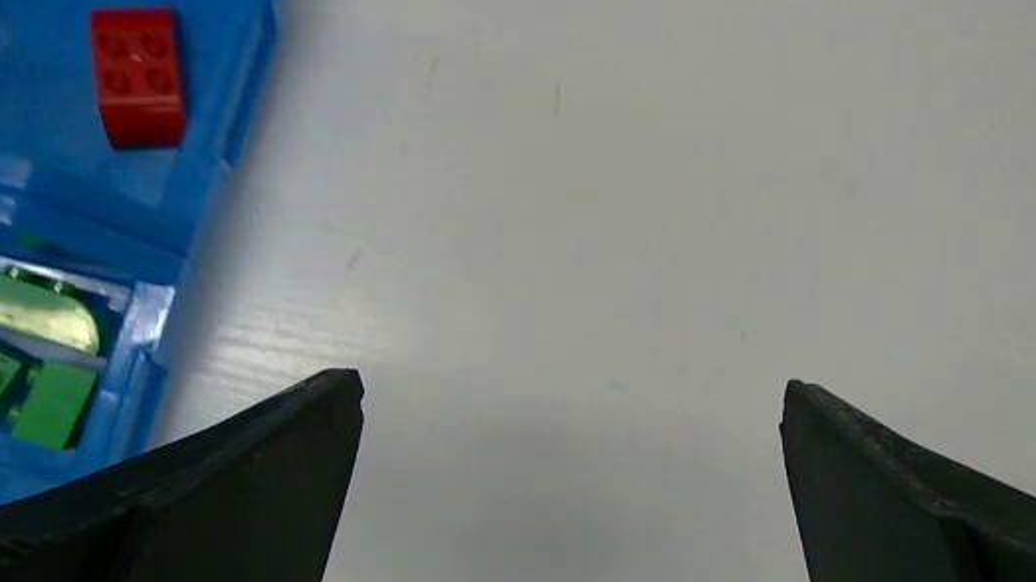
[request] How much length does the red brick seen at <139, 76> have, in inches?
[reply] 2.4 inches
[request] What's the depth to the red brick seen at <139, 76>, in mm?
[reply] 326 millimetres
